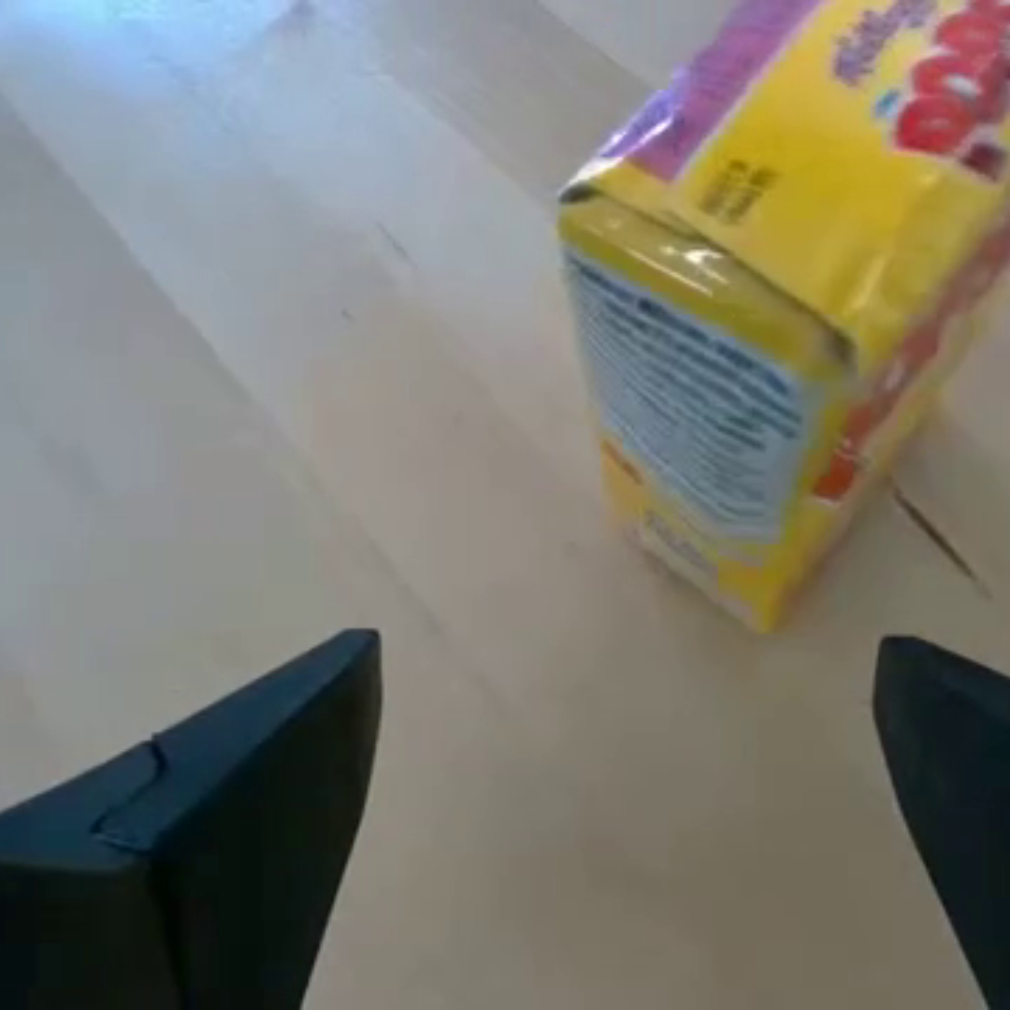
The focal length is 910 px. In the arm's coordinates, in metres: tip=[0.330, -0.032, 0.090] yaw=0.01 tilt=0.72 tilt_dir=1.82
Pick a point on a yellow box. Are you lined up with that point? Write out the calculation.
Yellow box: at (803, 206)
Spot straight below the gripper: (681, 750)
Offset right in the picture ≈ 0.024 m
Offset up in the picture ≈ 0.043 m
Picture right, in the arm's axes = (cos(yaw), sin(yaw)) = (cos(0.01), sin(0.01)) = (1.000, 0.010)
Picture up, in the arm's axes = (-sin(yaw), cos(yaw)) = (-0.010, 1.000)
Move = offset right · picture right + offset up · picture up = 0.024 · (1.000, 0.010) + 0.043 · (-0.010, 1.000) = (0.024, 0.043) m
New position = tip + move = (0.330, -0.032) + (0.024, 0.043) = (0.354, 0.011) m
Distance to move = √(0.024² + 0.043²) = 0.049 m
Lined up (within 0.02 m)? 0.049 ≥ 0.02, so no
